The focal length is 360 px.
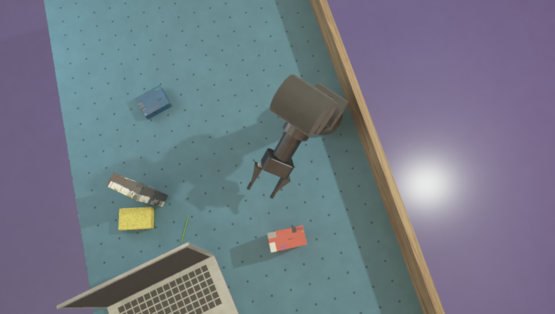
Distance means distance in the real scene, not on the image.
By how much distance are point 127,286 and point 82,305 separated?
109 millimetres

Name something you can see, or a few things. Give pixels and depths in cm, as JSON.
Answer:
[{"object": "sponge", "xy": [137, 218], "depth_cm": 100.4}, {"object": "box", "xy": [153, 102], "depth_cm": 108.4}]

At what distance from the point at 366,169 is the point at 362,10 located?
1.338m

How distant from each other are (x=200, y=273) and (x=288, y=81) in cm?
59.6

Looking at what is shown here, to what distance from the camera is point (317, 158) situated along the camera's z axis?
1050mm

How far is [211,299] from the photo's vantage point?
3.158 feet

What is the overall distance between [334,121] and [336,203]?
0.781ft

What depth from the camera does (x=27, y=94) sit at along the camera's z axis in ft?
6.582

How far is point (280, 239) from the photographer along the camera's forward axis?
90.9 cm

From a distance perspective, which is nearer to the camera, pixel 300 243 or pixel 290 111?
pixel 290 111

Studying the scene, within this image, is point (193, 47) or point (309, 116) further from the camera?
point (193, 47)

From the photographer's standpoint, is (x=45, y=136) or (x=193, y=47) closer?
(x=193, y=47)

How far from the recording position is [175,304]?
964 mm

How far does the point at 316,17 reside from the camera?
1147mm

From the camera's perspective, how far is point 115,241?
1.023 metres

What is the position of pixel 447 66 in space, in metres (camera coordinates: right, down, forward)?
(0.921, -0.489, 1.927)

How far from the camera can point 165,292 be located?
973mm

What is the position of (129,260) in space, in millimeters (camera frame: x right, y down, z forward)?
(-417, 293, 1009)
